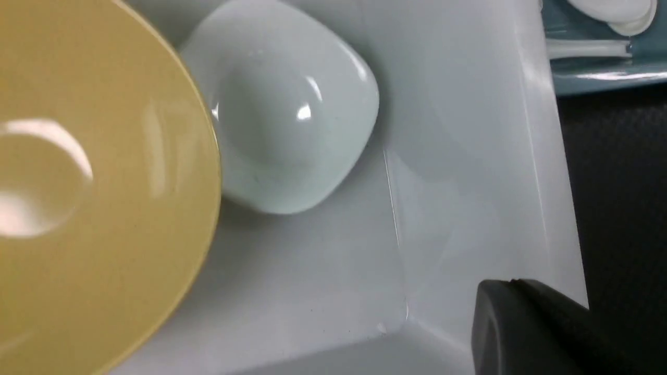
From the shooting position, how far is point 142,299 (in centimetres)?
24.6

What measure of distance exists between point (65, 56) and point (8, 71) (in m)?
0.037

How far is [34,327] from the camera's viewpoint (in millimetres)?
257

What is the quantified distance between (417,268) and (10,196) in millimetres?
263

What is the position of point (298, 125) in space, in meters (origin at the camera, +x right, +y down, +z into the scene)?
(-0.026, -0.049, 0.337)

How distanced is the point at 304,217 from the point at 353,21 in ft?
0.481

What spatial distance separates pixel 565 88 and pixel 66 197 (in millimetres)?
316

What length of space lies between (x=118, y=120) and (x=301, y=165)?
0.121 metres

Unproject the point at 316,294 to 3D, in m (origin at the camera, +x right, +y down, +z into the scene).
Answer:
(-0.014, 0.072, 0.336)

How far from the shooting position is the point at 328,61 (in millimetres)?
339

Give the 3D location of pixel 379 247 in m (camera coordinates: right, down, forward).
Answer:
(0.032, 0.040, 0.346)

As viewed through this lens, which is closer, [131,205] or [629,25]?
[131,205]

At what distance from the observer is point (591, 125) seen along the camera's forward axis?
37.5cm

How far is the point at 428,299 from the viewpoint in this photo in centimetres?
32.8

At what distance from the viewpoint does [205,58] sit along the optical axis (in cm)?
32.3

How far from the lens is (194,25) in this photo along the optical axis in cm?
32.4

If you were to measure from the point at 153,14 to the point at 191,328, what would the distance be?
0.697 feet

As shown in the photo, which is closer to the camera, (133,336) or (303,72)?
(133,336)

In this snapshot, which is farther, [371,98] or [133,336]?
[371,98]

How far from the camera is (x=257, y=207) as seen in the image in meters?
0.324

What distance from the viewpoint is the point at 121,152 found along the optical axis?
0.917 ft
